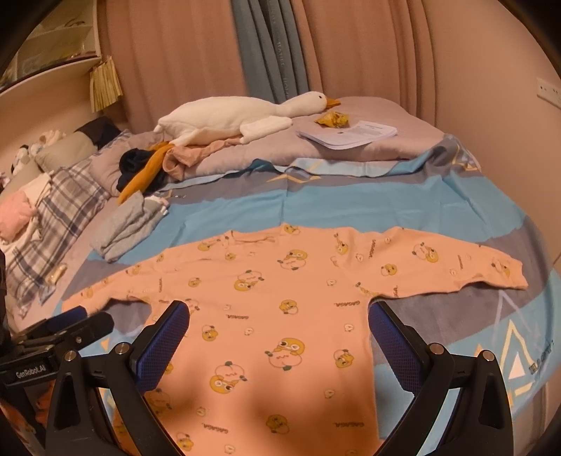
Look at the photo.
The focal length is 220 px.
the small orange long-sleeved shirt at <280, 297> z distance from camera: 31.2 cm
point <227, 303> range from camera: 32.0 cm
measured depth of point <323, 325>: 26.6 cm
